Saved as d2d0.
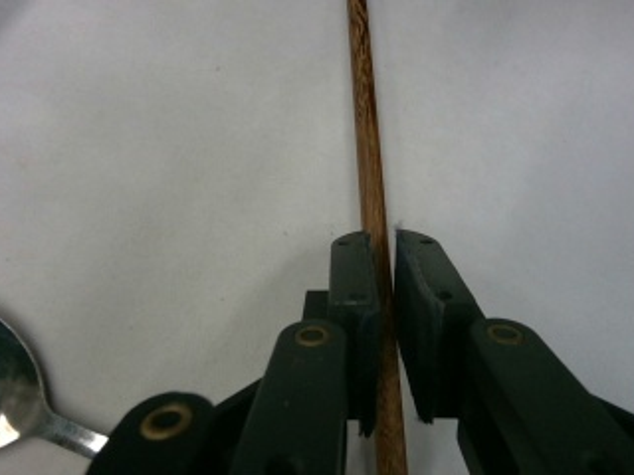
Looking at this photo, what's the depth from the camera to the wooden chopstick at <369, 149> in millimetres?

121

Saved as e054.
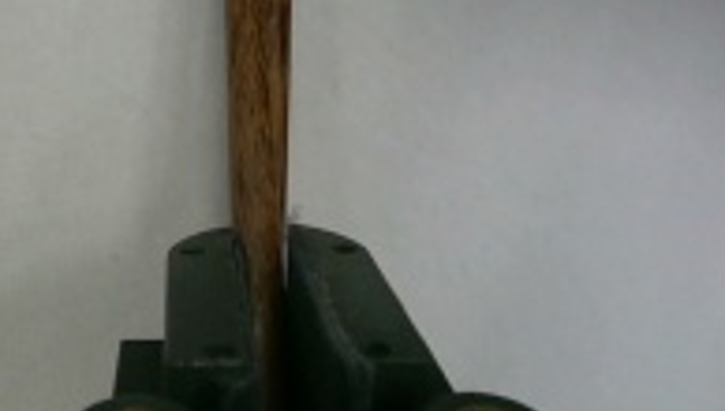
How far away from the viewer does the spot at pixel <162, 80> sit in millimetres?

130

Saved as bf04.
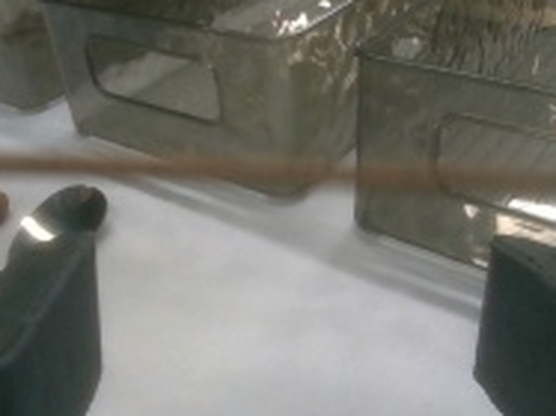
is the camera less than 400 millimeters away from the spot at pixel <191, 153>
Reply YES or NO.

YES.

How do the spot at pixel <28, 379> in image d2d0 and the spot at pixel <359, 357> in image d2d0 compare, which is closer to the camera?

spot at pixel <359, 357> in image d2d0

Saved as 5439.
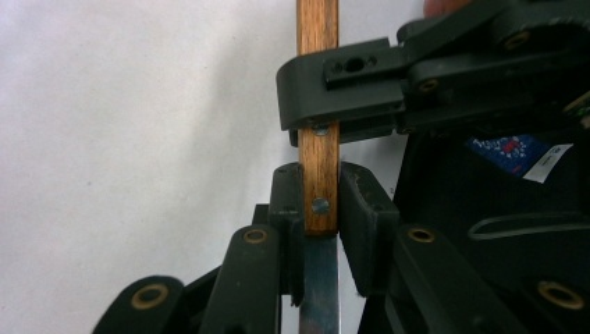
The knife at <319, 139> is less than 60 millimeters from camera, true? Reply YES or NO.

NO.

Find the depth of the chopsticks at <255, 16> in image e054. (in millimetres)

135

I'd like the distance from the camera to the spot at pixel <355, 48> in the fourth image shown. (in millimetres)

79

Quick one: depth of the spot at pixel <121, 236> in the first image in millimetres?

118

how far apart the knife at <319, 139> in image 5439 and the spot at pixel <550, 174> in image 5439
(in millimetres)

204

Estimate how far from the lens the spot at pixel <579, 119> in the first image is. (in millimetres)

122

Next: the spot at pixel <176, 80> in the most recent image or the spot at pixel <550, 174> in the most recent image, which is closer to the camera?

spot at pixel <176, 80> in the most recent image

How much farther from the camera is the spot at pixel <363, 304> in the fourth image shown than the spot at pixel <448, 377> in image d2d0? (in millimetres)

84

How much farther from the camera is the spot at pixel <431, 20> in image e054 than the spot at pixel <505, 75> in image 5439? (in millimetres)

72

